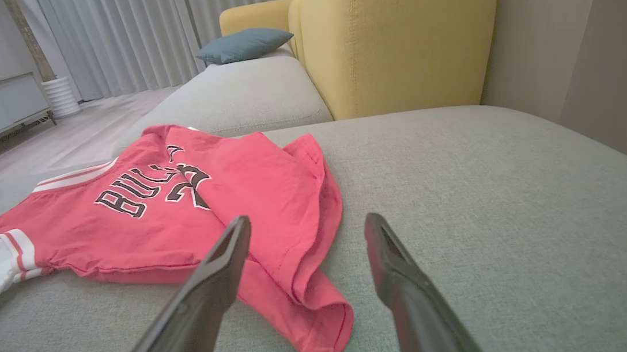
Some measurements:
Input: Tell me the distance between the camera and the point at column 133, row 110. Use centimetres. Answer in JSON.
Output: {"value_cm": 265.4}
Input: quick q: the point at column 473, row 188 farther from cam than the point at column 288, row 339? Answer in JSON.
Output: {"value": true}
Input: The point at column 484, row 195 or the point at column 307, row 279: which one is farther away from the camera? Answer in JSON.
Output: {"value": "point at column 484, row 195"}
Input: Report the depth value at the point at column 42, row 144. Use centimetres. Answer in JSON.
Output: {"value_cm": 206.3}
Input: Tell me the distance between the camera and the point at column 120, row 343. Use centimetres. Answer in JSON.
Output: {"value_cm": 17.2}
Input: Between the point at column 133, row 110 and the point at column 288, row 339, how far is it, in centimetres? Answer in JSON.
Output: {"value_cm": 309.4}
